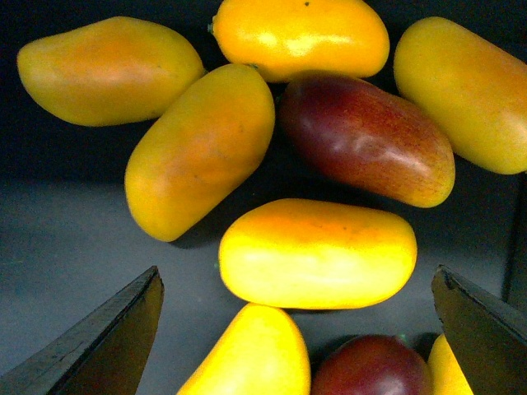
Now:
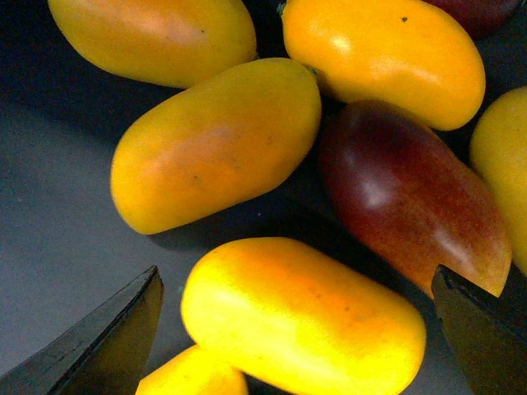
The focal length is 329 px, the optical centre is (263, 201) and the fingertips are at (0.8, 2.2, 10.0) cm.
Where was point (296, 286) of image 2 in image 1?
[301, 225]
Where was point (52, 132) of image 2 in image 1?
[56, 193]
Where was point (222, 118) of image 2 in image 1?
[200, 124]
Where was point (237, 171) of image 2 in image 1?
[225, 160]
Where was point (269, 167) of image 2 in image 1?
[249, 149]
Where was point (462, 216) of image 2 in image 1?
[402, 131]
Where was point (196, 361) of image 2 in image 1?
[248, 316]
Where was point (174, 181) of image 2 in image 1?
[180, 185]
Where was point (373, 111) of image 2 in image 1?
[310, 80]
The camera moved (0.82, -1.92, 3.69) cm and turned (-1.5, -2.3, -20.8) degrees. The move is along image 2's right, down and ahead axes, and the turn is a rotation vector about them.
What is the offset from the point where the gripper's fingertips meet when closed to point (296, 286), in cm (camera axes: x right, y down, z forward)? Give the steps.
In image 1: (301, 225)
Lens distortion: small
Corrected for the turn = (301, 225) rotated by (1.5, 2.3, 20.8) degrees = (305, 231)
Parallax in y = 231 - 286 = -55 px
Pixels from centre = 231 - 201 = 30 px
Depth = (focal length * move down - pixels from centre * move ahead) / parallax = (329 * (-1.92) - 30 * 3.69) / (-55) = (-631.68 - 110.7) / (-55) = -742.38 / (-55) = 13.5 cm
Right of the camera = (x - centre x) * depth / focal length = (296 - 263) * 13.5 / 329 = 1.4 cm
Down from the camera = (y - centre y) * depth / focal length = (286 - 201) * 13.5 / 329 = 3.5 cm
Offset = (right, down, depth) - fingertips = (1.4, 3.5, 13.5) - (0.8, 2.2, 10.0) = (0.6, 1.3, 3.5) cm
Would closing now pinch that exact spot? no
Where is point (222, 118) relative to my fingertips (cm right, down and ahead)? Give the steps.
In image 1: (200, 124)
Lens distortion: small
Corrected for the turn = (200, 124) rotated by (1.5, 2.3, 20.8) degrees = (246, 100)
Parallax in x = 246 - 222 = 24 px
Pixels from centre = 246 - 263 = -17 px
Depth = (focal length * move right - pixels from centre * move ahead) / parallax = (329 * 0.82 - (-17) * 3.69) / 24 = (269.78 - (-62.73)) / 24 = 332.51 / 24 = 13.9 cm
Right of the camera = (x - centre x) * depth / focal length = (222 - 263) * 13.9 / 329 = -1.7 cm
Down from the camera = (y - centre y) * depth / focal length = (118 - 201) * 13.9 / 329 = -3.5 cm
Offset = (right, down, depth) - fingertips = (-1.7, -3.5, 13.9) - (0.8, 2.2, 10.0) = (-2.5, -5.7, 3.9) cm
Would closing now pinch that exact spot? no
